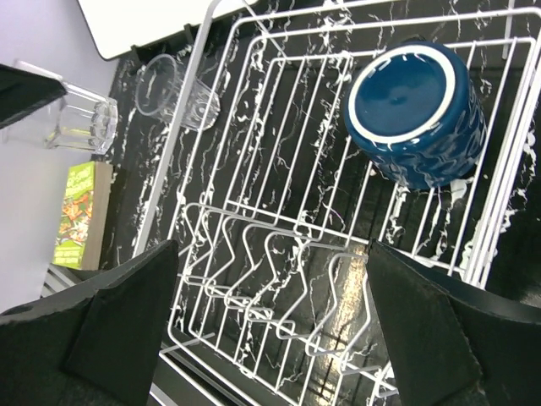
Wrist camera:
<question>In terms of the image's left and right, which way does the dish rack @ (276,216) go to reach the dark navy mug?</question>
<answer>Right.</answer>
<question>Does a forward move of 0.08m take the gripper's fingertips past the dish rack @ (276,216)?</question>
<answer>Nope.</answer>
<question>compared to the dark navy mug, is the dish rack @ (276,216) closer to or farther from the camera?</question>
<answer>Farther.</answer>
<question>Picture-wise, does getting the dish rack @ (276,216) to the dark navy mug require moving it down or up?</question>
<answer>Up.</answer>
